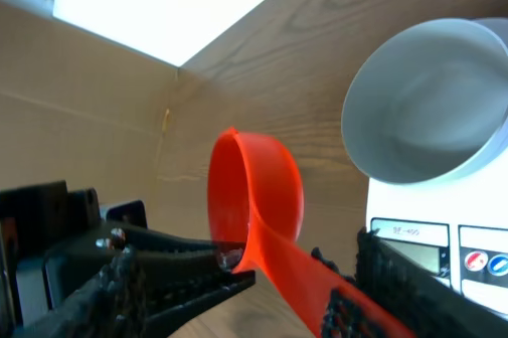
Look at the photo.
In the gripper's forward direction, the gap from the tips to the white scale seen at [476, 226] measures 117 millimetres.
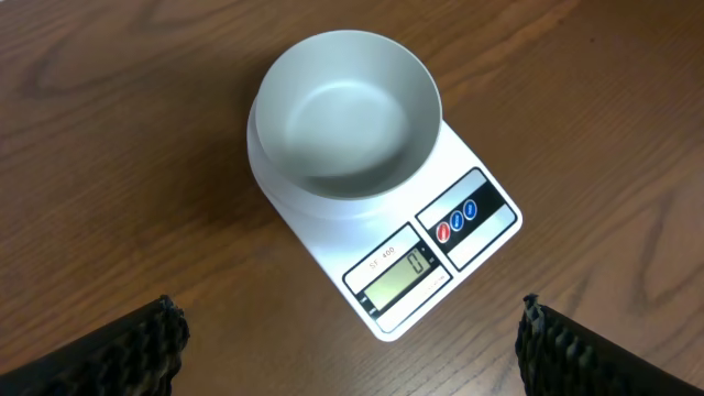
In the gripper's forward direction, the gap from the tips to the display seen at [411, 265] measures 151 millimetres.
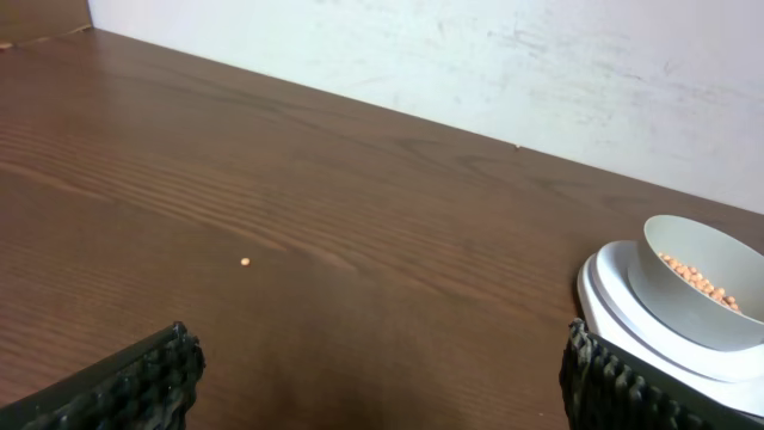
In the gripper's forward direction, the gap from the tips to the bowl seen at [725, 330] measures 131 millimetres.
